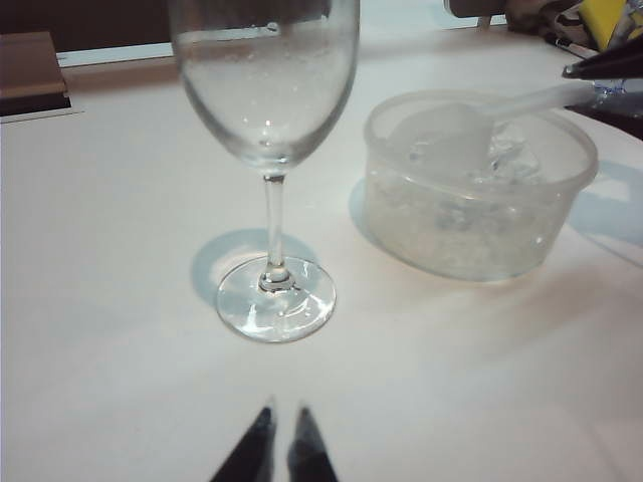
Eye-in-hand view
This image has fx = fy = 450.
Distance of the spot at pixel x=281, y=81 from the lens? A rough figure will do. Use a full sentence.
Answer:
The z-distance from the camera to the spot at pixel x=281, y=81 is 184 millimeters.
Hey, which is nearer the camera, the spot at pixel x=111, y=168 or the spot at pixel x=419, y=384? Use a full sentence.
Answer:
Checking the spot at pixel x=111, y=168 against the spot at pixel x=419, y=384, the one with less depth is the spot at pixel x=419, y=384.
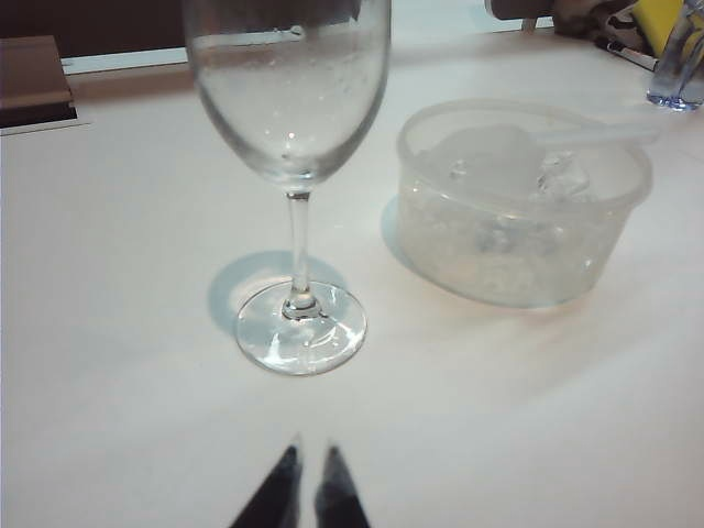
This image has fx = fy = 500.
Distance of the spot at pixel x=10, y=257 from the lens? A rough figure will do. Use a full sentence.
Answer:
The z-distance from the camera to the spot at pixel x=10, y=257 is 316 millimeters.
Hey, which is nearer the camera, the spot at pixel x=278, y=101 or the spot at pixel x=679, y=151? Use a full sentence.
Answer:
Checking the spot at pixel x=278, y=101 against the spot at pixel x=679, y=151, the one with less depth is the spot at pixel x=278, y=101.
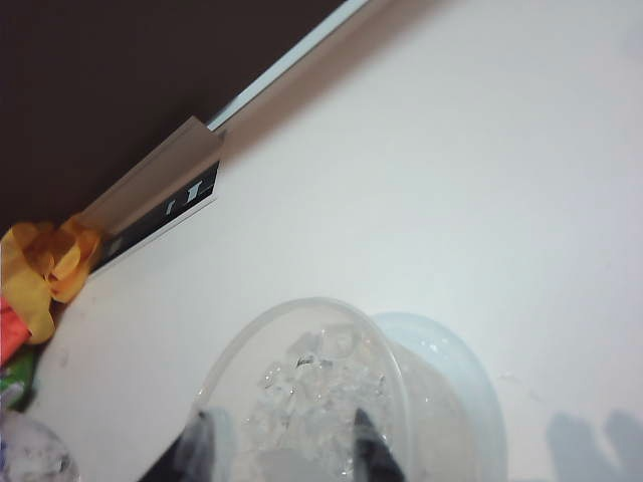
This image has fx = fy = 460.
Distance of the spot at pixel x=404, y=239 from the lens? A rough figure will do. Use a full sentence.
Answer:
The z-distance from the camera to the spot at pixel x=404, y=239 is 320 millimeters.
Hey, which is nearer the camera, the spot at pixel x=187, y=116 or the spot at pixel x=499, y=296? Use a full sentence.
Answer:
Checking the spot at pixel x=187, y=116 against the spot at pixel x=499, y=296, the one with less depth is the spot at pixel x=499, y=296.
